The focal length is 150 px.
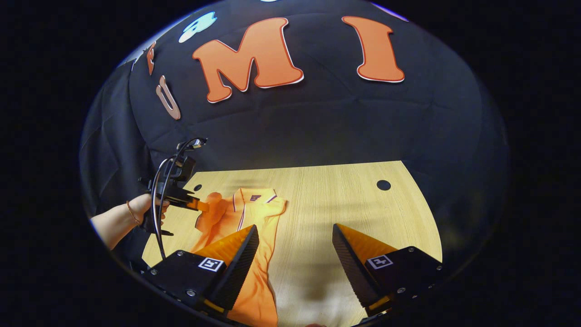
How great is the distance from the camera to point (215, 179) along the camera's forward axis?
69.8 centimetres

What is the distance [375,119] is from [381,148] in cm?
15.5

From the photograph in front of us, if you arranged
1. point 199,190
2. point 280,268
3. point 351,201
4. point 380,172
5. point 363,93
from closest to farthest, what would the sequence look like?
point 280,268
point 363,93
point 351,201
point 380,172
point 199,190

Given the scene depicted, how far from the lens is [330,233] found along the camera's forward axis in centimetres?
35.4

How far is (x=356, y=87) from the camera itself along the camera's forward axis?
341 millimetres

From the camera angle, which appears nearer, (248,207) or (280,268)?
(280,268)

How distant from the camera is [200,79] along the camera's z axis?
1.207ft

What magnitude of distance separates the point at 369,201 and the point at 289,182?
31.3 centimetres

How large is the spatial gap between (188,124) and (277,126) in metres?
0.45

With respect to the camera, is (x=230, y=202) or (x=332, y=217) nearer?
(x=332, y=217)

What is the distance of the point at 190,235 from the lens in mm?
390

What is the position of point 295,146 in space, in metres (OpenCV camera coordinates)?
(0.015, -0.093, 0.562)

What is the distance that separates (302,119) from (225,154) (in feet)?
1.39

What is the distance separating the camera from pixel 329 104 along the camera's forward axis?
40.6 cm

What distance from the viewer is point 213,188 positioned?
24.76 inches

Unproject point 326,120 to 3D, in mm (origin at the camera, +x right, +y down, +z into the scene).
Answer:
(116, -177, 456)

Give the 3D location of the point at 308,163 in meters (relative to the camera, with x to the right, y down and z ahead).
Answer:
(0.073, -0.019, 0.622)

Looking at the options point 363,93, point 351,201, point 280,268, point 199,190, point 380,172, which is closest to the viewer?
point 280,268

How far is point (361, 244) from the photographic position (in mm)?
96

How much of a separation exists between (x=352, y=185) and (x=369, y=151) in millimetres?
174

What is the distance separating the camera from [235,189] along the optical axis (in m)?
0.60

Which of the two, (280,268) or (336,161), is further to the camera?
(336,161)

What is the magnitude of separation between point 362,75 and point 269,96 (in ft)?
0.99
